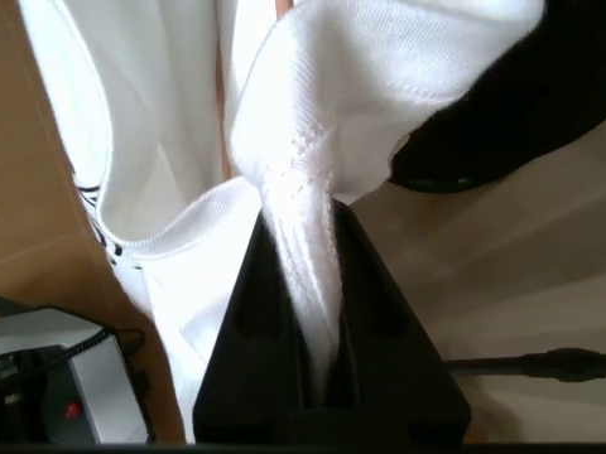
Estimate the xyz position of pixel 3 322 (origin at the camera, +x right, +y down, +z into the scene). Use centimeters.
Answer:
(-60.8, 19.4, 77.4)

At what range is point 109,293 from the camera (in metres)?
1.05

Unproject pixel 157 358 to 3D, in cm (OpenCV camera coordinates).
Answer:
(-37.9, 34.4, 102.8)

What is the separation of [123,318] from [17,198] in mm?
449

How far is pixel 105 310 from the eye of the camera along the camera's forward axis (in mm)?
1031

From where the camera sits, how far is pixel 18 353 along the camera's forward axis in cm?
76.6

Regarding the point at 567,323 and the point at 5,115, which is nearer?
the point at 567,323

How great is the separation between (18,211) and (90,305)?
33.4 centimetres

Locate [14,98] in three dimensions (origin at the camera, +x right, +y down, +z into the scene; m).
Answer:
(-0.856, -0.381, 1.136)

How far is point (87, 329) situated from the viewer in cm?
80.7

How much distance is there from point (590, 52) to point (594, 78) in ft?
0.11

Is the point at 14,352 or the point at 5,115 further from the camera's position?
the point at 5,115

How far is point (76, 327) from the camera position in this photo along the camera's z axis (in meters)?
0.80

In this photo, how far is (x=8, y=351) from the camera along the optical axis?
29.93 inches

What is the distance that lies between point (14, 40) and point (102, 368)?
3.511 feet

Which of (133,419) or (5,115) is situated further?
(5,115)

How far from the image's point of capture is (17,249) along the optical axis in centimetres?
102.0

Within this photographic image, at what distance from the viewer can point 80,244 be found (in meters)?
1.07

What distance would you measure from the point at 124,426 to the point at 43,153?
2.637 ft

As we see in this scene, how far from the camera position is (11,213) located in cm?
104.3

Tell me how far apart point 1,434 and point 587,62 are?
1064 millimetres
